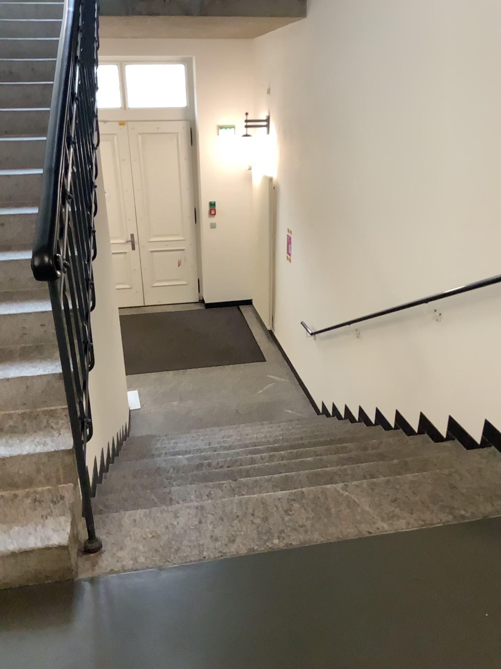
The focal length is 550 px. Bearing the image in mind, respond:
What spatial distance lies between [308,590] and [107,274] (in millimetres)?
2973

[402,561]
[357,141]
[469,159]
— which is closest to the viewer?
[402,561]

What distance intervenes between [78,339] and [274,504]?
3.36 ft

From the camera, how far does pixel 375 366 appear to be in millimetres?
4090

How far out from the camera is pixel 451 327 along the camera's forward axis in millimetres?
3035

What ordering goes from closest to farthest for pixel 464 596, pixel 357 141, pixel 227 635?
pixel 227 635 < pixel 464 596 < pixel 357 141

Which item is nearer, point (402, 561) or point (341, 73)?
point (402, 561)

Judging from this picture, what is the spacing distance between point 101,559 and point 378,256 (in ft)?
8.99

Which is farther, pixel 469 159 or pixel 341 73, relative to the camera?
pixel 341 73

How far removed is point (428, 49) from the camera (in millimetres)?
2984

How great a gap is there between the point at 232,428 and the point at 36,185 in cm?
228

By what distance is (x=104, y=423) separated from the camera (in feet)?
11.2

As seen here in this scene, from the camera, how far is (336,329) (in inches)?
188

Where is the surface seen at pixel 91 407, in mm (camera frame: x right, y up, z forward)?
(-985, -501, 3447)

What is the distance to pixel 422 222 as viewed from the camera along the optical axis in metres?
3.21

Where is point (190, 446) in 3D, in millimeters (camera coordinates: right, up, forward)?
(-395, -802, 3713)

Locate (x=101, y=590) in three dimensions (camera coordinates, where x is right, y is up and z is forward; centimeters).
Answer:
(-47, -84, 176)

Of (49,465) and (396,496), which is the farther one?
(396,496)

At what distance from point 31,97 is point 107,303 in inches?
57.2

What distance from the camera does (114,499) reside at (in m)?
2.35

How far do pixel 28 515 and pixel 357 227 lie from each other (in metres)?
3.10

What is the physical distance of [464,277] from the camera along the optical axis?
112 inches

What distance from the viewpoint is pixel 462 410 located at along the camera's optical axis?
298 cm
